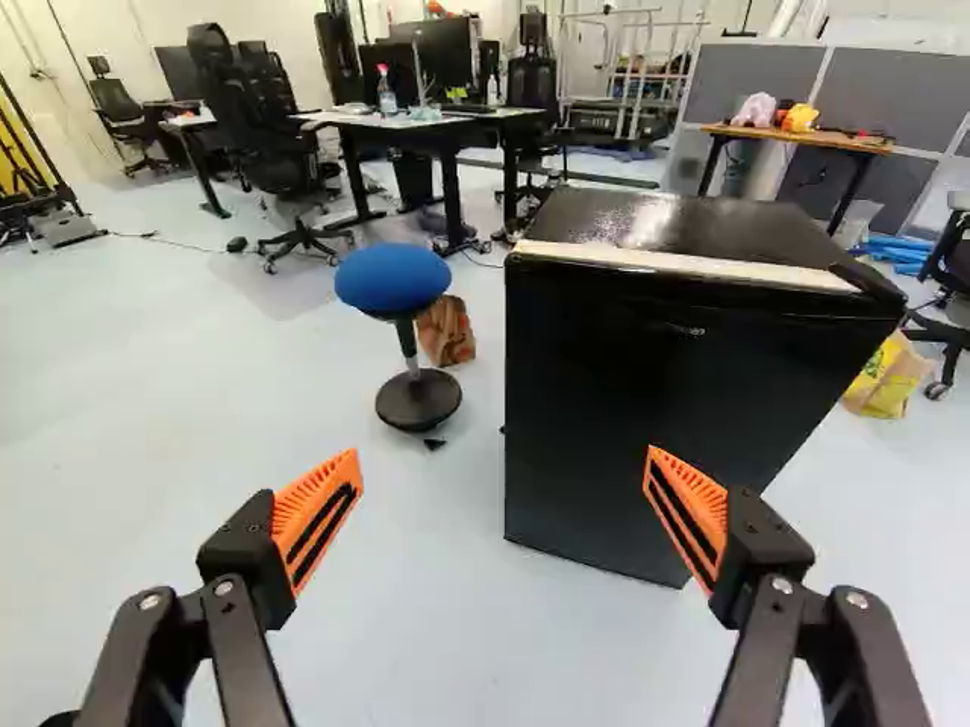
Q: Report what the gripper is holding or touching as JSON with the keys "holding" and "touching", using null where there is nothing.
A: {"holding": null, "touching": null}
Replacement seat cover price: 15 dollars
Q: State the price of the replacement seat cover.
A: 15 dollars
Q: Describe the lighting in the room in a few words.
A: bright indoor lighting
Q: The fridge at (650, 403): how long, in centimetres?
A: Around 92.8 centimeters.
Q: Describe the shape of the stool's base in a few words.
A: round and disc-like
